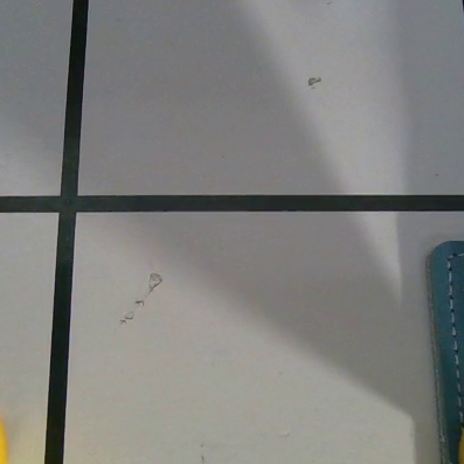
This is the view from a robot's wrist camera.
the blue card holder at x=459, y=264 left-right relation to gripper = right
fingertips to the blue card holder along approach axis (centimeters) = 2
